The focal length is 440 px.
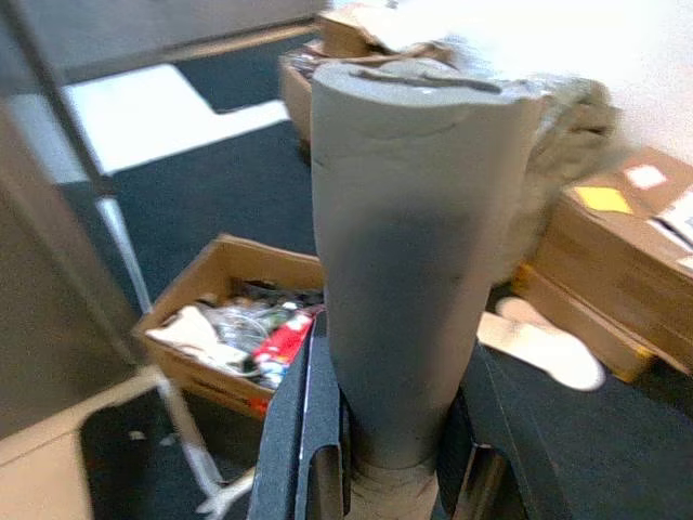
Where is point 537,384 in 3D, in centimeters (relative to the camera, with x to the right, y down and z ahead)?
(40.1, 26.7, 92.1)

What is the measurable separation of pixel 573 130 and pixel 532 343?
472 mm

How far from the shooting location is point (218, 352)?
87.3cm

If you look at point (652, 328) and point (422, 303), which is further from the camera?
point (652, 328)

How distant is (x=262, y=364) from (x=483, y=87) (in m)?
0.835

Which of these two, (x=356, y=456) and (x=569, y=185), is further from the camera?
(x=569, y=185)

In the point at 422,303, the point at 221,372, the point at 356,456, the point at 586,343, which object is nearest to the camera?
the point at 422,303

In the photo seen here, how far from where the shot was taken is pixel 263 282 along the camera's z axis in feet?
3.459

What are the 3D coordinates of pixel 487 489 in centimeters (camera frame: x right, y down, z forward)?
(2.2, 3.6, 6.9)

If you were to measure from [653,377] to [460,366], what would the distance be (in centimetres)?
109.8

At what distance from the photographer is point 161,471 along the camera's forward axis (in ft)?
2.738

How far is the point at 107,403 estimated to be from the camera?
3.086ft

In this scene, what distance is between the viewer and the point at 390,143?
0.189 ft

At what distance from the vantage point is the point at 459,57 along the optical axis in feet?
3.880

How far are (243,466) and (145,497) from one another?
0.179m

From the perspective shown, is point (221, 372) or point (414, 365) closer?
point (414, 365)

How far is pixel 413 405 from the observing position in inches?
2.69

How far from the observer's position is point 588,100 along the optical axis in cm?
92.2

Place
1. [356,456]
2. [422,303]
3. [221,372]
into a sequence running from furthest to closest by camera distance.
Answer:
[221,372] → [356,456] → [422,303]

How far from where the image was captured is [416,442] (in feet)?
0.247

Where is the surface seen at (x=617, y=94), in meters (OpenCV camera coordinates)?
(0.622, -0.370, 1.004)

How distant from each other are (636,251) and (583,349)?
0.263 metres
